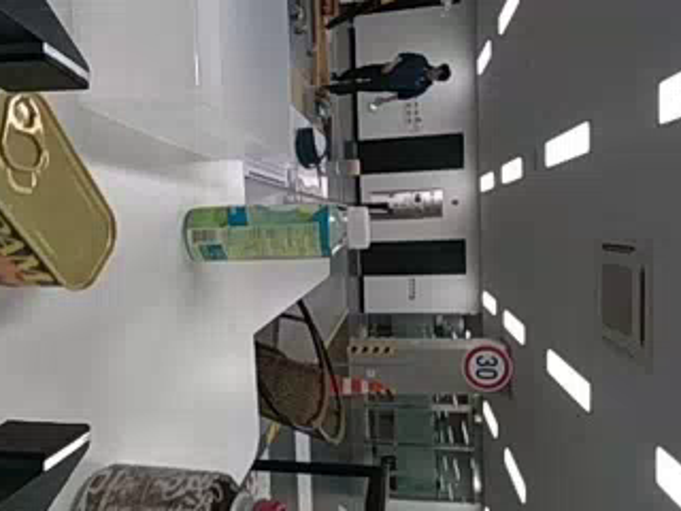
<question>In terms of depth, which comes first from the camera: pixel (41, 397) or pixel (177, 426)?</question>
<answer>pixel (41, 397)</answer>
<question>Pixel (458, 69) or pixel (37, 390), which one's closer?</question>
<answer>pixel (37, 390)</answer>
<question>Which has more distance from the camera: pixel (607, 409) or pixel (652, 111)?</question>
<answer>pixel (607, 409)</answer>
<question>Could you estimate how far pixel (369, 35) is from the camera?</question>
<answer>around 761 cm</answer>
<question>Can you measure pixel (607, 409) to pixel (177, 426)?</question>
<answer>around 451 cm</answer>
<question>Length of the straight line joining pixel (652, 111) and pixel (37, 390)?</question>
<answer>around 397 cm</answer>
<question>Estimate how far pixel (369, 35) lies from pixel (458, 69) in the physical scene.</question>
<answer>around 156 cm</answer>
